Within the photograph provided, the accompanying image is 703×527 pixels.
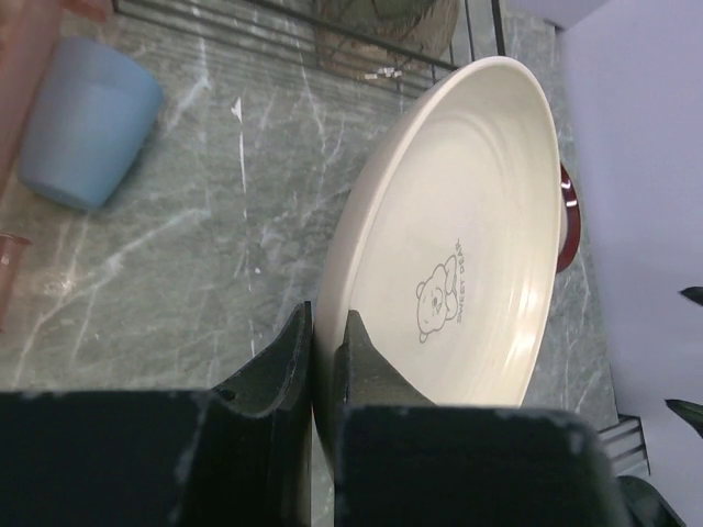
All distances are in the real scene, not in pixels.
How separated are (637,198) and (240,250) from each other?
66.0 cm

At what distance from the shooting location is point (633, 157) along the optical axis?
2.328 feet

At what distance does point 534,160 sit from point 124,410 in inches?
8.84

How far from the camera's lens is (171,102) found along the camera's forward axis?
39.2 cm

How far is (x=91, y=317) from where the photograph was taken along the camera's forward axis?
1.093 ft

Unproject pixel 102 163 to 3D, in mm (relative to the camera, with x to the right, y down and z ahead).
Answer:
(-176, -74, 304)

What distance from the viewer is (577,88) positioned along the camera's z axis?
30.94 inches

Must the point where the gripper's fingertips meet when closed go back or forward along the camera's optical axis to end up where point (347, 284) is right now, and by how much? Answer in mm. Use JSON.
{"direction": "back", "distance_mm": 37}

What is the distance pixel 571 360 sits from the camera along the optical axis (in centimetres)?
64.6

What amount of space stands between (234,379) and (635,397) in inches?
32.78

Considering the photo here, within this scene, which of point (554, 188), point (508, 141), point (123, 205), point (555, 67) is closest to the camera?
point (508, 141)

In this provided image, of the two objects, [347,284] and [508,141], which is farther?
[508,141]

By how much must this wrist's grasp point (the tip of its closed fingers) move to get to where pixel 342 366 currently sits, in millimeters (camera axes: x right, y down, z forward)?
(4, 4, -54)

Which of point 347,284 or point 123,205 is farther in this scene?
point 123,205

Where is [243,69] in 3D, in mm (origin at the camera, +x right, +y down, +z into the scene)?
(-109, -200, 435)

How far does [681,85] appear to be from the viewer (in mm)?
650

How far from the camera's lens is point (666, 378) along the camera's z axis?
67.7cm

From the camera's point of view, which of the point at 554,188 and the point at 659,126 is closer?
the point at 554,188

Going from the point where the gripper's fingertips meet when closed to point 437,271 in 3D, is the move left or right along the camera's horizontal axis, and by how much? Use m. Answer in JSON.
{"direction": "right", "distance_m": 0.045}

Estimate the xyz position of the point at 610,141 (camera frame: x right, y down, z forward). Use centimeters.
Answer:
(45.2, -21.8, 74.0)

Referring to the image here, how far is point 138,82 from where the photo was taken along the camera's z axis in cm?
30.9

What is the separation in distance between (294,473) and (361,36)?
400mm

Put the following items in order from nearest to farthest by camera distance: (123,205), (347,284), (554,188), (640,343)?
1. (347,284)
2. (554,188)
3. (123,205)
4. (640,343)

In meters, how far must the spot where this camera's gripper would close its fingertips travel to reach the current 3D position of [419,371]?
0.07

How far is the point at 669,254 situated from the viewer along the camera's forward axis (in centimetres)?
66.9

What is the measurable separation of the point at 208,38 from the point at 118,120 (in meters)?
0.17

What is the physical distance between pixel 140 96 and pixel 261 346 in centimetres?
23.0
